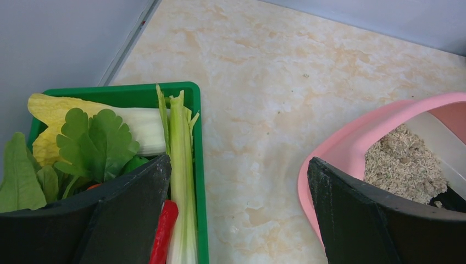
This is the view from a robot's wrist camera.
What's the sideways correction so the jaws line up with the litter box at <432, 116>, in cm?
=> right by 30.7 cm
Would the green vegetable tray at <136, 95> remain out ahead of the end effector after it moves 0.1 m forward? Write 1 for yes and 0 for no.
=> 1
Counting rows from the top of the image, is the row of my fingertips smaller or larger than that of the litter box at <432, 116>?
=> larger
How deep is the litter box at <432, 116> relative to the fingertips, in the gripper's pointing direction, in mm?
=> 175 mm
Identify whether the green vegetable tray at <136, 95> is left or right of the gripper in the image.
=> left
